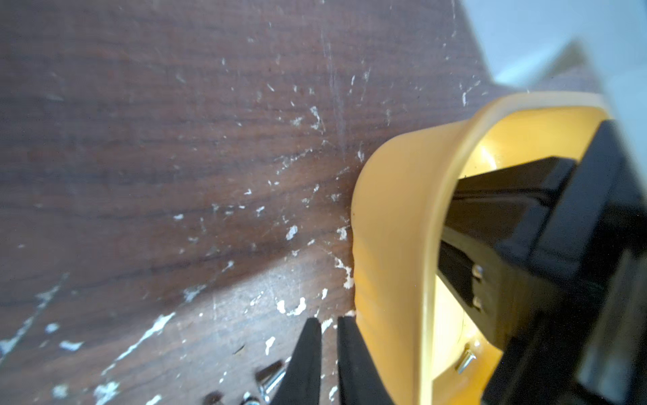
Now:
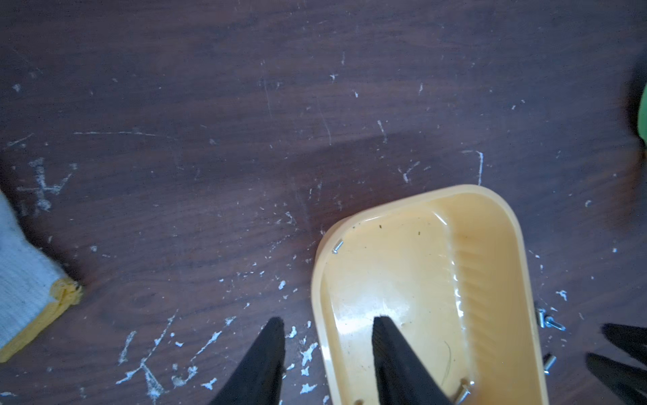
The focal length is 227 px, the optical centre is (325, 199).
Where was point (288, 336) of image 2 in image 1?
[293, 313]
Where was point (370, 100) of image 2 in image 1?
out of view
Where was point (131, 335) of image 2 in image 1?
out of view
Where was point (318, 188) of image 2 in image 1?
[363, 79]
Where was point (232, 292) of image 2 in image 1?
[200, 241]
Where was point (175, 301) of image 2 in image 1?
[60, 256]
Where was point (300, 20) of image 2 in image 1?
out of view
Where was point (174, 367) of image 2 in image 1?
[58, 392]
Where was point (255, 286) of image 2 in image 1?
[244, 232]
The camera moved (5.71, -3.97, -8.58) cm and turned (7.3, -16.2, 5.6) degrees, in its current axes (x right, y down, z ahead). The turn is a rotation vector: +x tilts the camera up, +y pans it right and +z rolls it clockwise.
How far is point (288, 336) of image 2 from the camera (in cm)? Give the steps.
In image 1: (293, 313)
Lens distortion: small, but non-square pixels can throw off triangulation
Estimated depth ≈ 20.4 cm
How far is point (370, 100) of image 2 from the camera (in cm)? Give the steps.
In image 1: out of view, so can't triangulate
Estimated depth ≈ 21.4 cm
